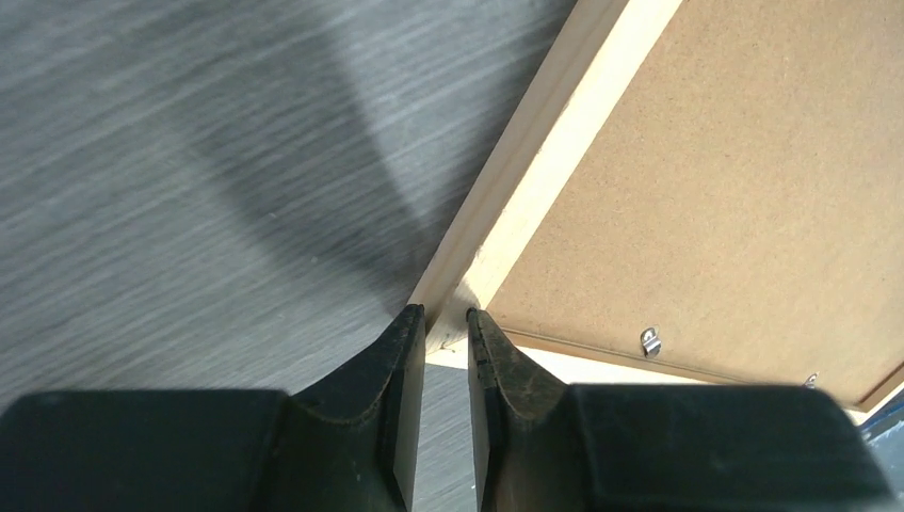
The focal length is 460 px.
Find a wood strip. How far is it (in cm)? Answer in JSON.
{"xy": [607, 37], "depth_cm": 11.7}
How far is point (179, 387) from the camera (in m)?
0.148
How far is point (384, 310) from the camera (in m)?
0.161
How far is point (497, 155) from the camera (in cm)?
13.9
